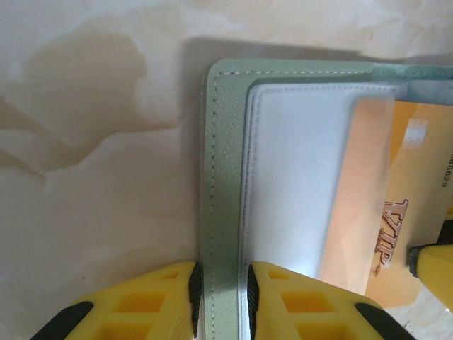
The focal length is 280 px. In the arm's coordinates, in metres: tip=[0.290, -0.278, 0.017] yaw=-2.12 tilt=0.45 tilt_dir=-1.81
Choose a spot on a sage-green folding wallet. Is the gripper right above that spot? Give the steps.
Sage-green folding wallet: at (233, 79)
Where the gripper would land: (224, 274)
Gap right in the image ≈ 0.001 m
Gap up in the image ≈ 0.063 m
Image right, in the arm's axes = (cos(yaw), sin(yaw)) = (cos(-2.12), sin(-2.12)) = (-0.522, -0.853)
Image up, in the arm's axes = (-sin(yaw), cos(yaw)) = (0.853, -0.522)
Move = gap right × image right + gap up × image up = 0.001 × (-0.522, -0.853) + 0.063 × (0.853, -0.522) = (0.053, -0.034) m
Target = tip + move = (0.290, -0.278) + (0.053, -0.034) = (0.343, -0.312) m
Distance to move = √(0.053² + (-0.034)²) = 0.063 m
Lined up (within 0.02 m)? 0.063 ≥ 0.02, so no
